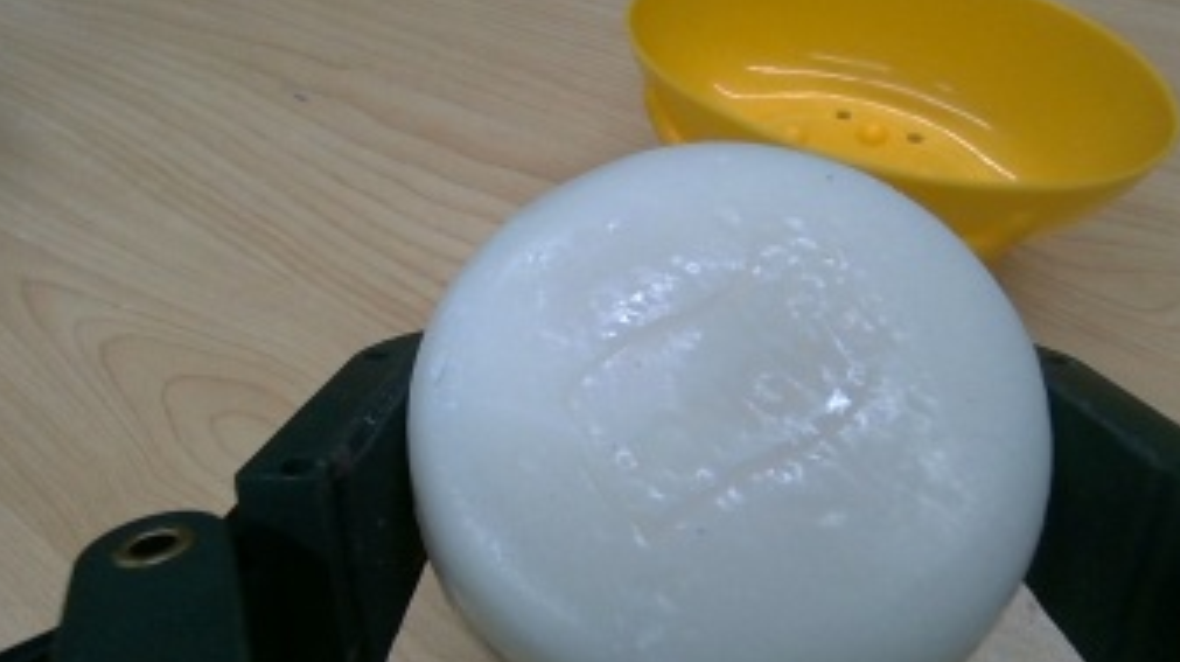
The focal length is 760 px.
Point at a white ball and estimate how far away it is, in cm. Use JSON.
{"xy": [730, 432], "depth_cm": 7.0}
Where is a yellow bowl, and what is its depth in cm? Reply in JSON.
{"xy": [887, 64], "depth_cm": 21.0}
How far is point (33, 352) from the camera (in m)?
0.223
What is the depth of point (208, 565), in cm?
6.1
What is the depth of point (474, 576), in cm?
7.0
